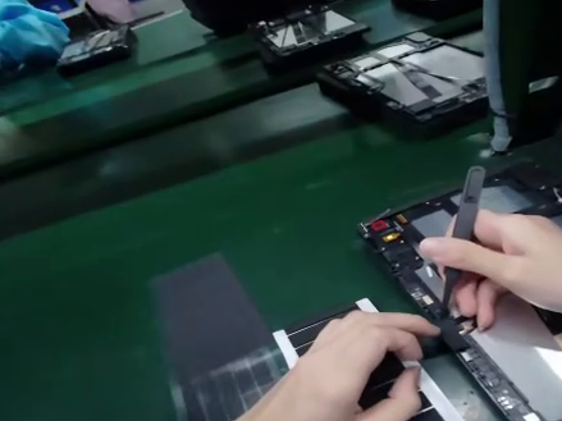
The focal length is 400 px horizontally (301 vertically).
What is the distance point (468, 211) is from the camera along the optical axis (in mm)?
213

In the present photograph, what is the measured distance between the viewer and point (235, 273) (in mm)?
335

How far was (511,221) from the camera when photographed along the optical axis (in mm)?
192

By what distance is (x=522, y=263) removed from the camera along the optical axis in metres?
0.169

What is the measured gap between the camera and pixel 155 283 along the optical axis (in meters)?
0.350

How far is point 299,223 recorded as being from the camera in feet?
1.211

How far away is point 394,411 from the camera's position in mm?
169
